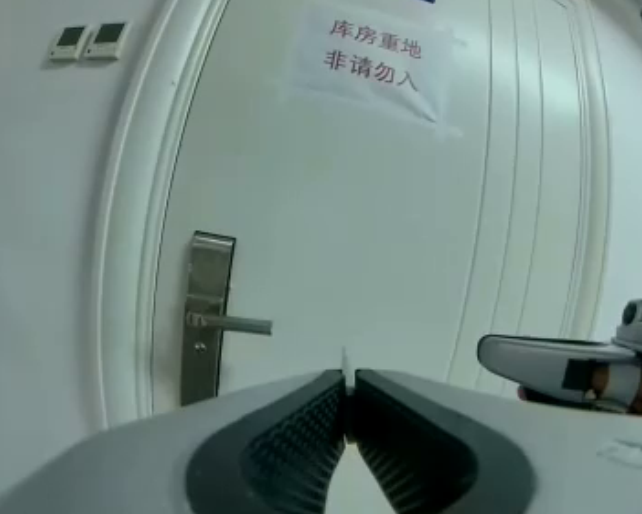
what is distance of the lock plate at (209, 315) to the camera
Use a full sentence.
From where the picture was taken, the lock plate at (209, 315) is about 0.439 m away.
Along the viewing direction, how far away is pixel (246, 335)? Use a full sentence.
From the lens, pixel (246, 335) is about 0.464 m away.
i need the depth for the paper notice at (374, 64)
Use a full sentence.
The depth of the paper notice at (374, 64) is 0.438 m.
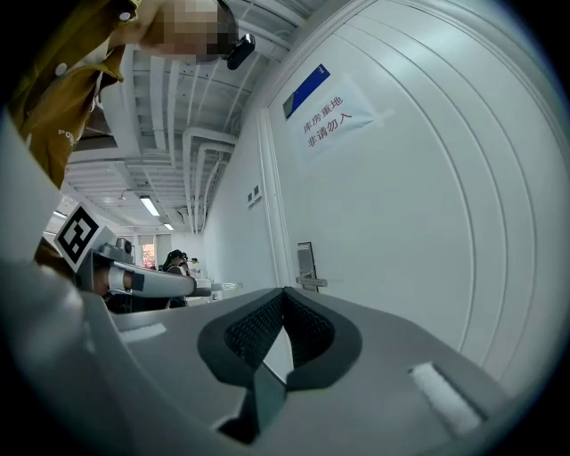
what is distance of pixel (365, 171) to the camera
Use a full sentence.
From where the picture was taken, pixel (365, 171) is about 0.304 m away.
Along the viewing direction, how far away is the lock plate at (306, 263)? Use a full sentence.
From the lens, the lock plate at (306, 263) is about 0.484 m away.
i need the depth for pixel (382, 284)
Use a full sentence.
The depth of pixel (382, 284) is 0.275 m.
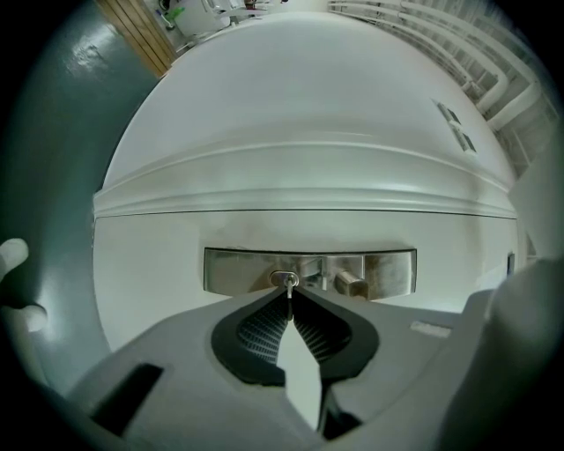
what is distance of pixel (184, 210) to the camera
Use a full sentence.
From where the picture was taken, pixel (184, 210) is about 0.197 m away.
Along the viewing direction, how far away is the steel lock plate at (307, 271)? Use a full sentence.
From the lens, the steel lock plate at (307, 271) is about 0.154 m away.
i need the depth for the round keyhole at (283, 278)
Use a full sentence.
The depth of the round keyhole at (283, 278) is 0.153 m.
